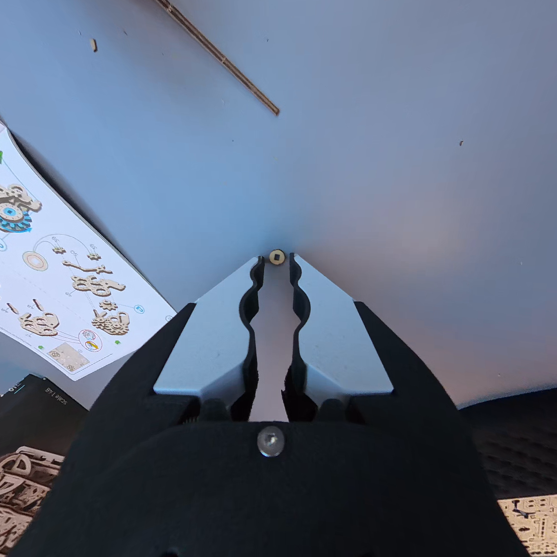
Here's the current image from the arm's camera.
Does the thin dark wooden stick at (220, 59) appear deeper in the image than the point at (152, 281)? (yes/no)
No.
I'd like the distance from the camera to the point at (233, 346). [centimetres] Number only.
7.6
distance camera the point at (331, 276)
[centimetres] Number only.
15.9
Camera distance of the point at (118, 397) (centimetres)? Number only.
6.2
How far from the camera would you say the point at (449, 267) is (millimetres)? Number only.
151
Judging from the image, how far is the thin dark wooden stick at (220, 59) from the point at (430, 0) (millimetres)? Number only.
94
